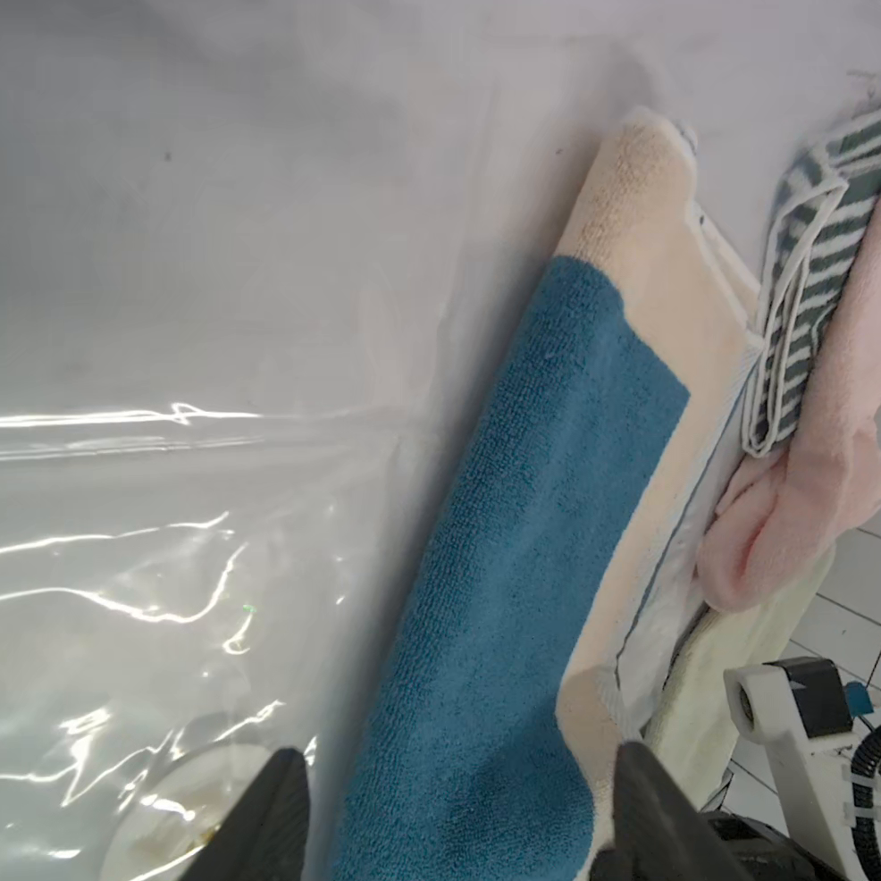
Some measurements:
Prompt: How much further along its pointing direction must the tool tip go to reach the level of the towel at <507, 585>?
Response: ~10.9 centimeters

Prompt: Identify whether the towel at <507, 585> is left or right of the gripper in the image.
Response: right

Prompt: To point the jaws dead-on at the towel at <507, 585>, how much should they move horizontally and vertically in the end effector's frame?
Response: right 2.9 centimeters, down 6.0 centimeters

